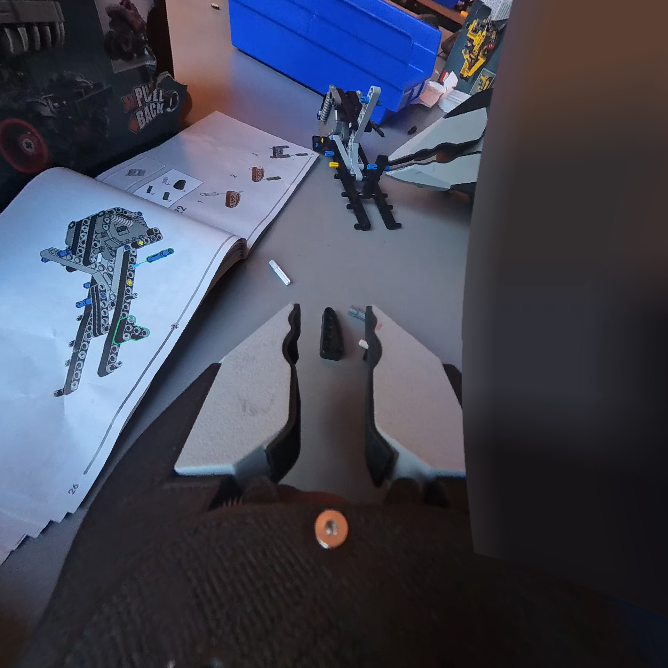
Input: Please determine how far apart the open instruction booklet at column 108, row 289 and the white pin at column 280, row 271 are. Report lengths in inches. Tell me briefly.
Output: Around 4.2 inches.
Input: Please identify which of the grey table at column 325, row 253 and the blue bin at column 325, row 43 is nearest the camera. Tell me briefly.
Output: Should be the grey table.
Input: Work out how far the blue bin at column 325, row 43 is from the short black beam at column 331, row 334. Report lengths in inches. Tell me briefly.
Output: About 17.4 inches apart.
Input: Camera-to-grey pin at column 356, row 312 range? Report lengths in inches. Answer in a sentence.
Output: The grey pin at column 356, row 312 sits about 8.4 inches away.
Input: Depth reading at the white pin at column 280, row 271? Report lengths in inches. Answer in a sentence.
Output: Its depth is about 8.5 inches.
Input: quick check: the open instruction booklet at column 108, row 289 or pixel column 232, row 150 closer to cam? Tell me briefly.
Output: the open instruction booklet at column 108, row 289
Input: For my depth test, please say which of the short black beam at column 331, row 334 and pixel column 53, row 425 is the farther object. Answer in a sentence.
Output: The short black beam at column 331, row 334 is further away.
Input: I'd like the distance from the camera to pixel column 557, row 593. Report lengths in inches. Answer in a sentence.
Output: I'd say 1.8 inches.
